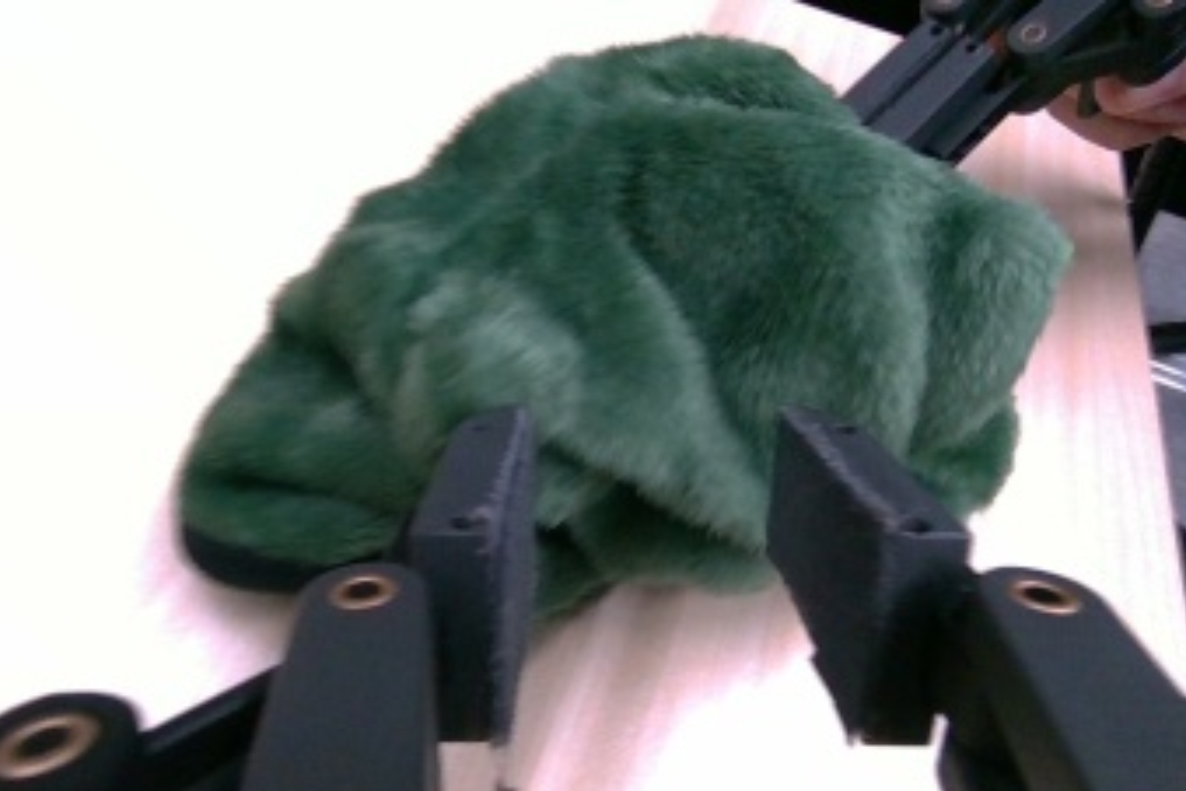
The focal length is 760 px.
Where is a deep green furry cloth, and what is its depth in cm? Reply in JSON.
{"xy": [666, 260], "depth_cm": 14.2}
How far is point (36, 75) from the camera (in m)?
0.249
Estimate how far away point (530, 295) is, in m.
0.142
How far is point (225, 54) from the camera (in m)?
0.271
